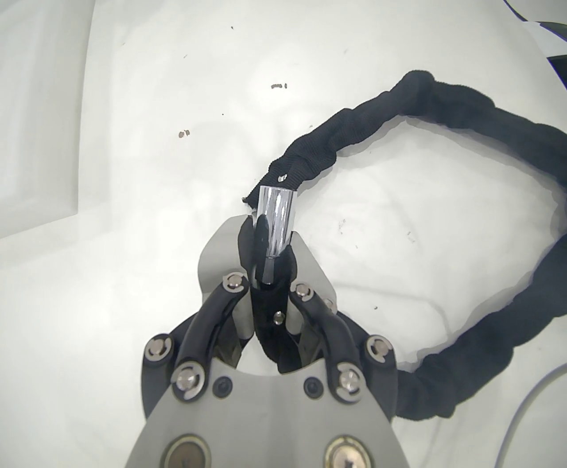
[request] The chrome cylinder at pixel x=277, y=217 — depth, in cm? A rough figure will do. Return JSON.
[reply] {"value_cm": 11}
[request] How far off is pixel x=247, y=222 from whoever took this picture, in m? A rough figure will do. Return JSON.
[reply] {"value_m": 0.12}
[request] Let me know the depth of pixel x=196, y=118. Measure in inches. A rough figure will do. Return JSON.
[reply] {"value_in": 6}
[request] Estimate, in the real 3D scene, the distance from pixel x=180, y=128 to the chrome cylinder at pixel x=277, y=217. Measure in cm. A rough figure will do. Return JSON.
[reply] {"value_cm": 12}
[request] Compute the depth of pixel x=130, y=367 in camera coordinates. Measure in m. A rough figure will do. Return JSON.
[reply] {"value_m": 0.14}
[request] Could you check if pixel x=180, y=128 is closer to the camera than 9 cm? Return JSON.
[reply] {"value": false}
